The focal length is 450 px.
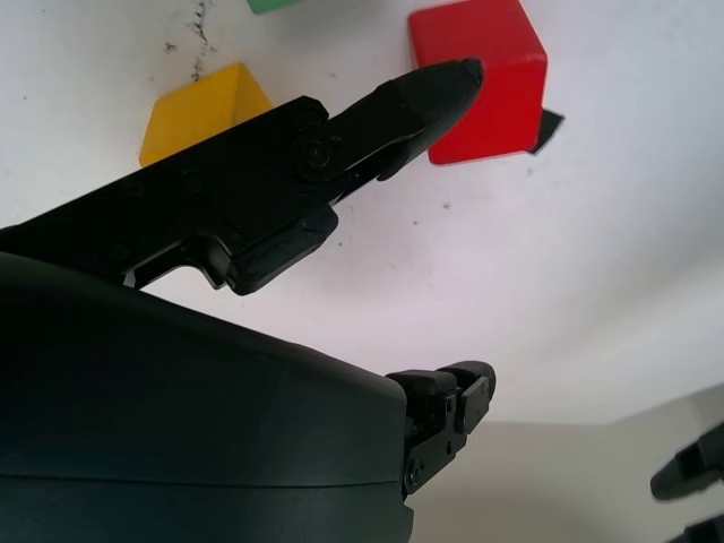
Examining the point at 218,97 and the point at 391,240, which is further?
the point at 391,240

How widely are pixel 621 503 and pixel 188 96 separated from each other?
1.283 m

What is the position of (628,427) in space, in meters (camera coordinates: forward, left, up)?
(1.191, -0.695, -0.416)

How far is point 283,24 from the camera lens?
19.2cm

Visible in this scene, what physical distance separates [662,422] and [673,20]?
1.330m

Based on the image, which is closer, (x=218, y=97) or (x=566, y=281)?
(x=218, y=97)

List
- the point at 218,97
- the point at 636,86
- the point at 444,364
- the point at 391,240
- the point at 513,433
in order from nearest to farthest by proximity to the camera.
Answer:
the point at 218,97
the point at 636,86
the point at 391,240
the point at 444,364
the point at 513,433

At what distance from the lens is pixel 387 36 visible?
20.1 centimetres

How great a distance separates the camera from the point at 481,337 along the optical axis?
502 mm

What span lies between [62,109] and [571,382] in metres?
0.693

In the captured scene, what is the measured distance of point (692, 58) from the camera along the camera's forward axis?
222 mm

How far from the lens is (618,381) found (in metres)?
0.689

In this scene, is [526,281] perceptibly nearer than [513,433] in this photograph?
Yes

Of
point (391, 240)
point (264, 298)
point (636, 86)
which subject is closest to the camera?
point (636, 86)

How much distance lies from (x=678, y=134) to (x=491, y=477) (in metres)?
0.966

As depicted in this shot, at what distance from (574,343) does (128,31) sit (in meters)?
0.529

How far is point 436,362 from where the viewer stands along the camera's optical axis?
55.5cm

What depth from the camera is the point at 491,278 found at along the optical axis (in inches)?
15.45

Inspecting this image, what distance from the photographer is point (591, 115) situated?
0.248 m

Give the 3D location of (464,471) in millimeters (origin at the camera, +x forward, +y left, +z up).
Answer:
(1038, -218, -465)

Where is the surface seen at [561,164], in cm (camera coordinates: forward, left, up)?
(27.9, -12.0, 6.8)

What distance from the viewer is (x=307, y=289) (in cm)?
38.1

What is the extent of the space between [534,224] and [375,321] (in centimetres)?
18.5
